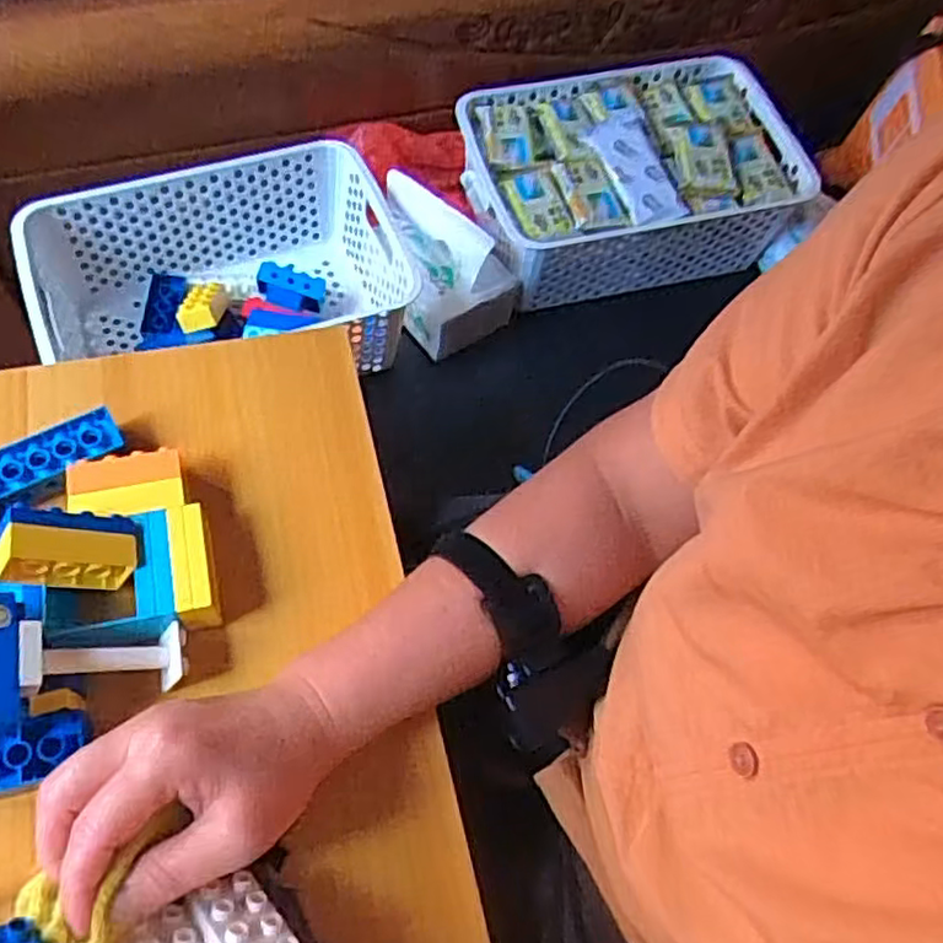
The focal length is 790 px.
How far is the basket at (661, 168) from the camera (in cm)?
78.9
